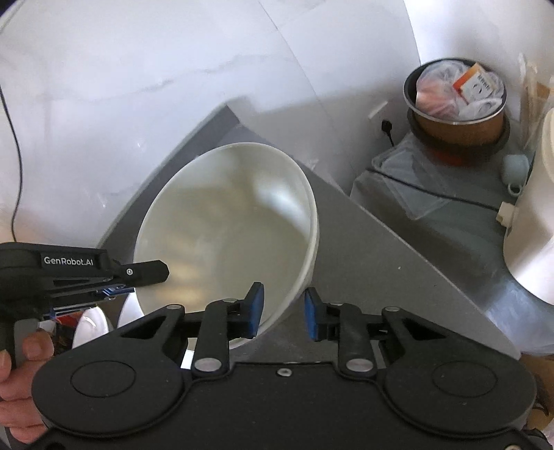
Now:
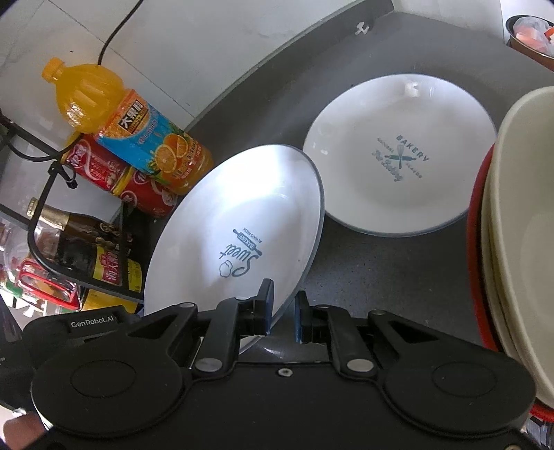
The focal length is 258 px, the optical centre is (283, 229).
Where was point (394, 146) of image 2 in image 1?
hidden
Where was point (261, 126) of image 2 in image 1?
hidden
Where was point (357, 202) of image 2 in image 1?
hidden
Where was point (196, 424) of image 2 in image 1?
on the gripper
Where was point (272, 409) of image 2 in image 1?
on the gripper
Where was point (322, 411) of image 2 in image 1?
on the gripper
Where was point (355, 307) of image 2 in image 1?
hidden
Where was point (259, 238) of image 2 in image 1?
hidden
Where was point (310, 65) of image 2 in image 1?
hidden
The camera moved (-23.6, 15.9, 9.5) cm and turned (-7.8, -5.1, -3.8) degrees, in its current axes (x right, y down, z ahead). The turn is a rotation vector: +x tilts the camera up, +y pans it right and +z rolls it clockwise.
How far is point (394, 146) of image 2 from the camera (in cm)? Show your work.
Same point in image 1: hidden, so can't triangulate
Estimated depth ≈ 21.7 cm
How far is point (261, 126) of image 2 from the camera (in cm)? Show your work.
Same point in image 1: hidden, so can't triangulate
Estimated depth ≈ 34.9 cm
